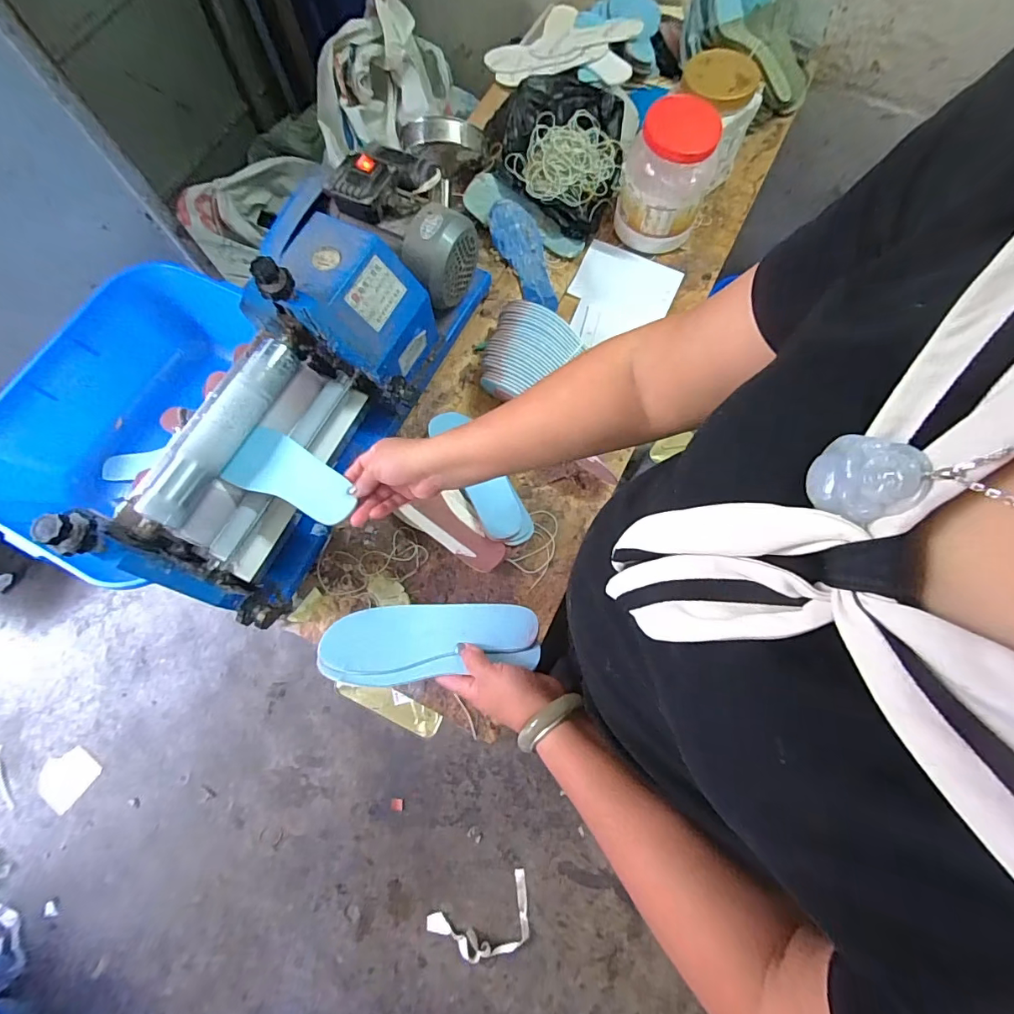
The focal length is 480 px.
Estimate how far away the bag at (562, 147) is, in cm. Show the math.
Opposite edges: (571, 72), (572, 239)
Physical span ≈ 31.3 cm
Apparent span = √((572 − 571)² + (239 − 72)²) = 167 px
Depth = focal length × physical span / apparent span = 480 × 31.3 / 167 = 90.0 cm
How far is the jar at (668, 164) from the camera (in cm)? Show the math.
Opposite edges: (700, 98), (633, 250)
Physical span ≈ 28.2 cm
Apparent span = √((700 − 633)² + (250 − 98)²) = 166 px
Depth = focal length × physical span / apparent span = 480 × 28.2 / 166 = 81.5 cm
